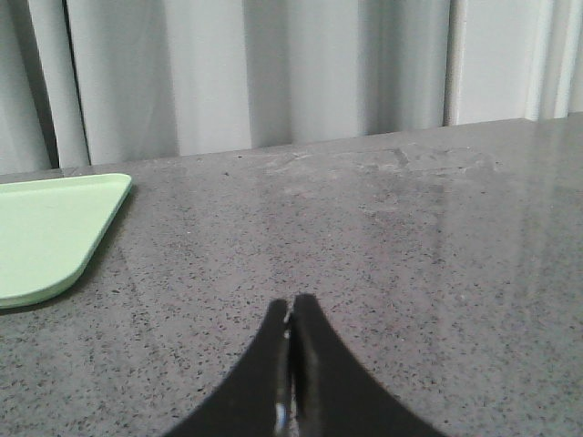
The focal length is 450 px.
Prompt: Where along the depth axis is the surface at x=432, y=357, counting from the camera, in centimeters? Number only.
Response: 24

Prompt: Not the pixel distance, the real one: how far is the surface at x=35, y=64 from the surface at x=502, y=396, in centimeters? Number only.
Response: 65

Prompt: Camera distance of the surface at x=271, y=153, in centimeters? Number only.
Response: 63

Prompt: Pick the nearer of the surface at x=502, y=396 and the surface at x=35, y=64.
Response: surface at x=502, y=396

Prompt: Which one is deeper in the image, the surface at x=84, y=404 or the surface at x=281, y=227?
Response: surface at x=281, y=227

